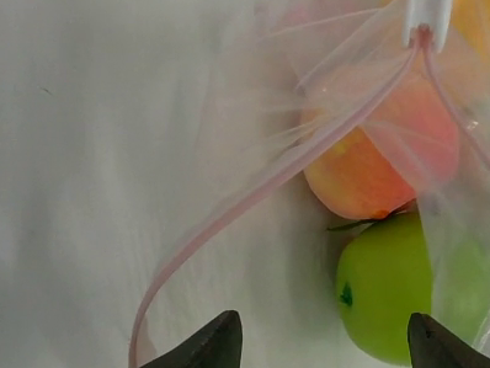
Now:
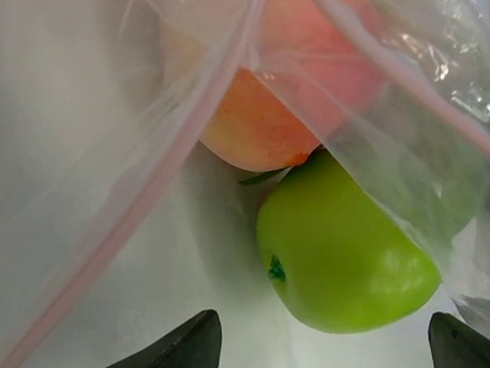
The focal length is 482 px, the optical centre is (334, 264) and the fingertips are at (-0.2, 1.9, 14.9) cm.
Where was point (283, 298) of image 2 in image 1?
[345, 327]
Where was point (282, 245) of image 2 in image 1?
[355, 275]
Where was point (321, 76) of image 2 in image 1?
[416, 151]
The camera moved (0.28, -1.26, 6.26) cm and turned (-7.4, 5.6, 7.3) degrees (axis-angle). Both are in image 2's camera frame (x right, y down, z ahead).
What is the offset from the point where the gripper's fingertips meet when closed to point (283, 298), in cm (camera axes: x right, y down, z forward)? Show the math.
Match in image 1: (345, 327)
Lens distortion: small
With the camera's turn undone = (345, 327) rotated by (7.4, -5.6, -7.3) degrees = (302, 266)
Shift in y = 266 - 298 = -32 px
Pixels from centre = 266 - 264 = 2 px
Depth = (focal length * move down - pixels from centre * move ahead) / shift = (482 * (-1.26) - 2 * 6.26) / (-32) = (-607.32 - 12.52) / (-32) = -619.84 / (-32) = 19.4 cm
Right of the camera = (x - centre x) * depth / focal length = (283 - 334) * 19.4 / 482 = -2.1 cm
Down from the camera = (y - centre y) * depth / focal length = (298 - 264) * 19.4 / 482 = 1.4 cm
Offset = (right, down, depth) - fingertips = (-2.1, 1.4, 19.4) - (-0.2, 1.9, 14.9) = (-1.9, -0.5, 4.5) cm
If I closed now, would that point be between the fingertips? no
